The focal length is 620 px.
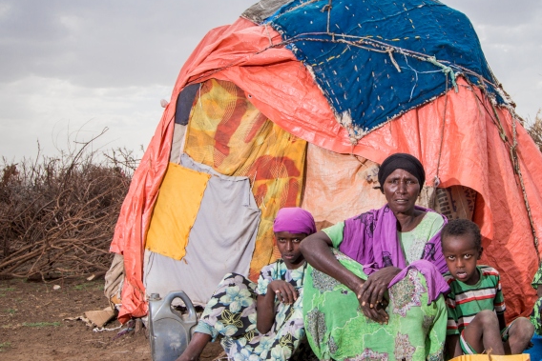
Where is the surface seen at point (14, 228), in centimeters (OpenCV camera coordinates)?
(-312, 60, 803)

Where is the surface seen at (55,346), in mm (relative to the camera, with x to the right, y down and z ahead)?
(-1460, 1138, 4394)

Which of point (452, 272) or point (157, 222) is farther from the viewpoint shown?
point (157, 222)

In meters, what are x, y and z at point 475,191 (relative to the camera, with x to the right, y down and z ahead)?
(1.38, 0.07, 4.08)

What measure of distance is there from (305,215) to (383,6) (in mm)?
2045

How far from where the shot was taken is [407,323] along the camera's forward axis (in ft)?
9.07

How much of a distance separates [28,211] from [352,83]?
5.16m

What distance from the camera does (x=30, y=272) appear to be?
7034 millimetres

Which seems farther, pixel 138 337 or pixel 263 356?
pixel 138 337

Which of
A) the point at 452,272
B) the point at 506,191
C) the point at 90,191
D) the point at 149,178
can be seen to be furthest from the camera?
the point at 90,191

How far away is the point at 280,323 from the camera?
331 cm

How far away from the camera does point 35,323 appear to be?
201 inches

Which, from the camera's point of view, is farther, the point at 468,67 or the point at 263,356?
the point at 468,67

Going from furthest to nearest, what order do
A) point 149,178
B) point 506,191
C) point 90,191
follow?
point 90,191
point 149,178
point 506,191

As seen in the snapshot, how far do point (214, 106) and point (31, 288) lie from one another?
3292mm

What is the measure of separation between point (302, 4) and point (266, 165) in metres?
1.27

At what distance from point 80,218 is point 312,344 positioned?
15.9ft

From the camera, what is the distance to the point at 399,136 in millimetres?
4125

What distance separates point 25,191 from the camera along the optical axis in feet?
28.1

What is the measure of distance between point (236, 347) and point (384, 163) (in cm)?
126

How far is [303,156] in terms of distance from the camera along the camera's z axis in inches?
180

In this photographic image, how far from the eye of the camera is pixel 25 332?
4.81 meters

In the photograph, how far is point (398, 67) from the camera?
4.27 meters
